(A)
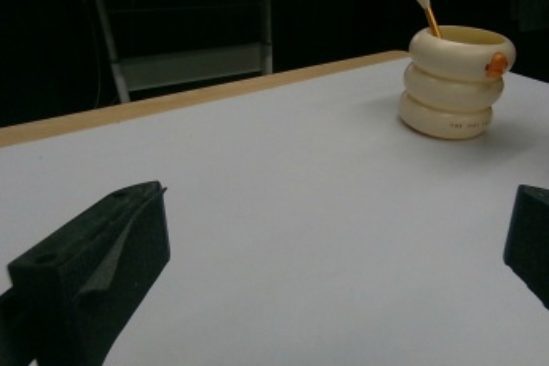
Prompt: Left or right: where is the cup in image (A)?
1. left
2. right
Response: 2

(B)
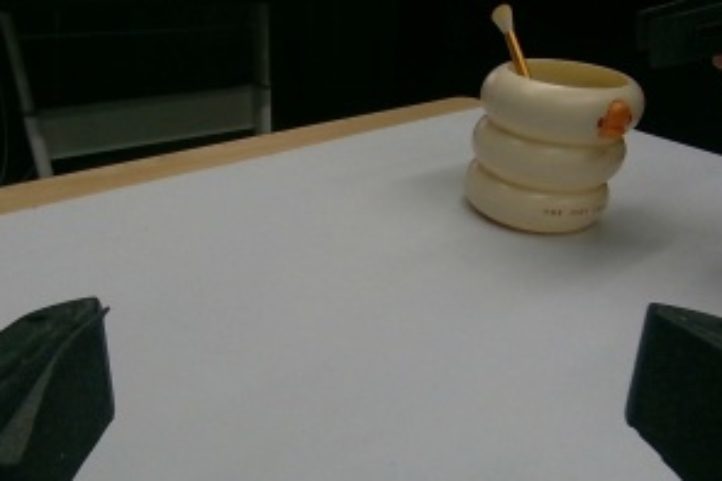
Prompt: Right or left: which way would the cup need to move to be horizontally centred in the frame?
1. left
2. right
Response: 1

